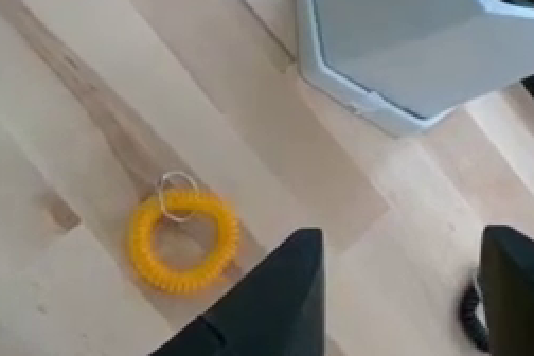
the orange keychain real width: 1.9 inches
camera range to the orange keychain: 12.9 inches
